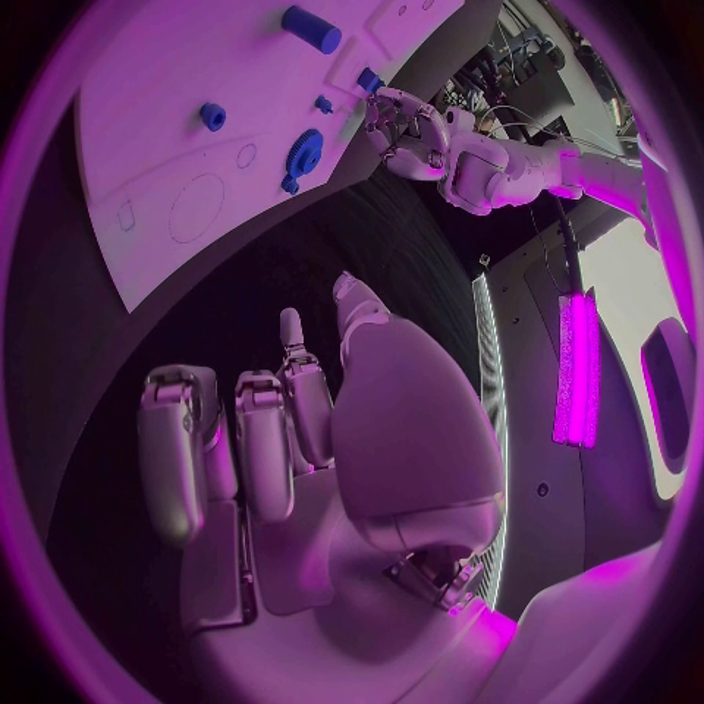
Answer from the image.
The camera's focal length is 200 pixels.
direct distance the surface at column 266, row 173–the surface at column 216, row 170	8.0 cm
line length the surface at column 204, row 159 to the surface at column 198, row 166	0.7 cm
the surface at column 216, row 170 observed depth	12.3 cm
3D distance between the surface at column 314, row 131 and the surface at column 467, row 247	294.9 cm
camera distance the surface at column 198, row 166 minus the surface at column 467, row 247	-225.5 cm
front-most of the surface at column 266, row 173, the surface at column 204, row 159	the surface at column 204, row 159
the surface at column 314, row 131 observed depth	18.8 cm
